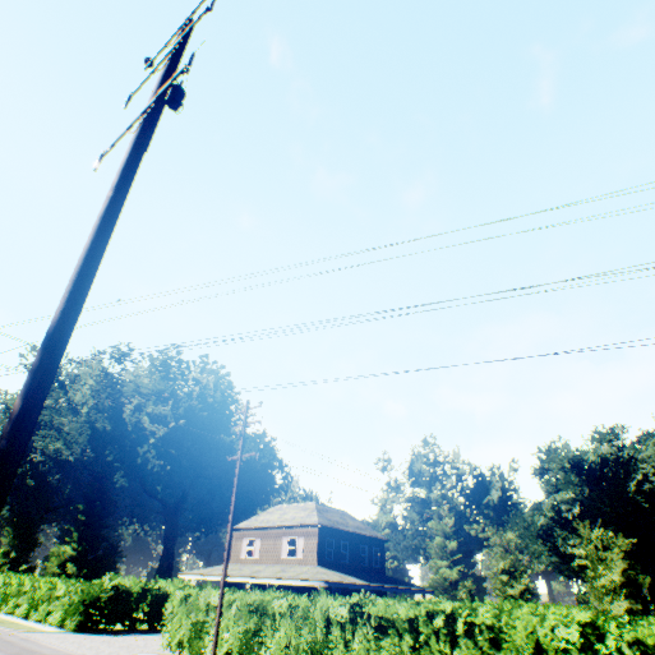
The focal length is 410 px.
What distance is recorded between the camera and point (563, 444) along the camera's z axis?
5202 centimetres

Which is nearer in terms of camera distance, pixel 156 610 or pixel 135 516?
pixel 156 610

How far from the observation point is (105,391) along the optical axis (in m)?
63.0

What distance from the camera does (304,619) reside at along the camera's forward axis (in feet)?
51.0

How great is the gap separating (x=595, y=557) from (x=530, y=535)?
981 inches

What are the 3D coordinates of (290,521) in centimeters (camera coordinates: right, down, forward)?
(-329, 1674, 3375)

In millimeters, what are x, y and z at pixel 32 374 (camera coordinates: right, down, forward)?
(-2729, 447, 3573)

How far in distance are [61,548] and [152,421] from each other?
21294 mm

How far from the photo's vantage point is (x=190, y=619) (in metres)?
19.1

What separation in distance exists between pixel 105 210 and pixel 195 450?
5728cm

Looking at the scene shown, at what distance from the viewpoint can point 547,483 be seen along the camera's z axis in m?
56.0

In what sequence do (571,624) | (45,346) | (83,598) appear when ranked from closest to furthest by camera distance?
(45,346)
(571,624)
(83,598)

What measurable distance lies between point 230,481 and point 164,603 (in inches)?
1098

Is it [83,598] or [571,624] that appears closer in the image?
[571,624]

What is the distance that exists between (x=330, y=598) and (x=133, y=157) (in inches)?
665

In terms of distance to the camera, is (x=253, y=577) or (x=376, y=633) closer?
(x=376, y=633)

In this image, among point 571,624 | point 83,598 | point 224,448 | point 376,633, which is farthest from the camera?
point 224,448

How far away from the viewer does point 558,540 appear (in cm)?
4952

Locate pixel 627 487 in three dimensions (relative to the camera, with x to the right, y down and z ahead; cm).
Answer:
(3631, 1975, 5106)

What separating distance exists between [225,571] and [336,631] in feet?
18.3

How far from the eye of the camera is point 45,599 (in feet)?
91.0

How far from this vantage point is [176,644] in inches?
759

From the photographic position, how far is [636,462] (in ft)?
171
